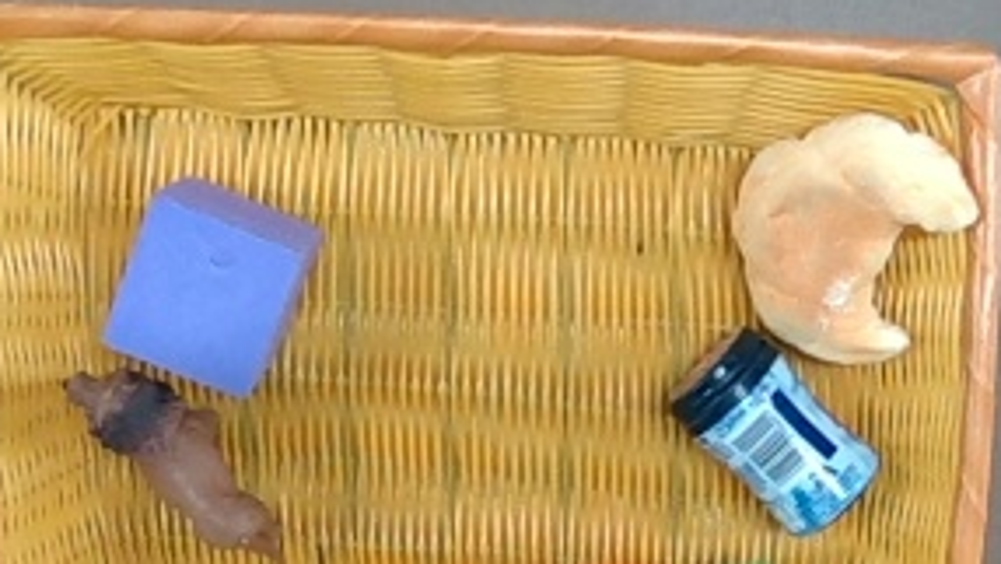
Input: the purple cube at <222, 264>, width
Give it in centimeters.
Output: 6.3 centimeters
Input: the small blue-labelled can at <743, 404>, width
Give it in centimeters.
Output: 4.2 centimeters
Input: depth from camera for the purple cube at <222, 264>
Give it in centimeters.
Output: 50.2 centimeters
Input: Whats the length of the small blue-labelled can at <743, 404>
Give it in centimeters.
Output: 8.1 centimeters
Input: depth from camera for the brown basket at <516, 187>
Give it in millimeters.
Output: 550 millimeters
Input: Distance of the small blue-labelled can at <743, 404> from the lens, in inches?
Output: 20.8 inches
